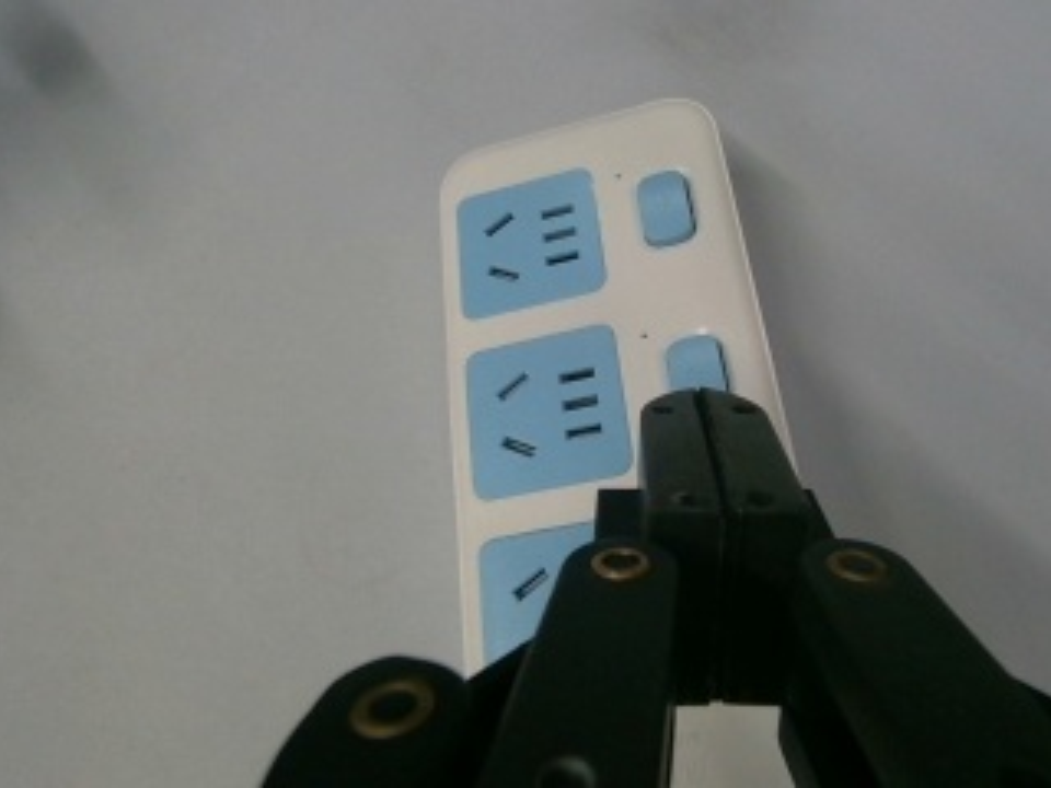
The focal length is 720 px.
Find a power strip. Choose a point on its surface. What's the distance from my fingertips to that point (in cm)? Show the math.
Where the fingertips would meet: pixel (679, 435), depth ≈ 11.2 cm
Power strip: pixel (602, 306), depth ≈ 15.6 cm
Forward = object depth - fingertip depth = 15.6 - 11.2 = 4.4 cm
Right of the fingertips ≈ -1.3 cm
Down from the fingertips ≈ -2.5 cm
Straight-line distance = √(forward² + right² + down²) = √(4.4² + (-1.3)² + (-2.5)²) = 5.2 cm
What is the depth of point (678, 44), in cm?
21.4
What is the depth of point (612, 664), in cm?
5.7
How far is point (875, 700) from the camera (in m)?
0.054
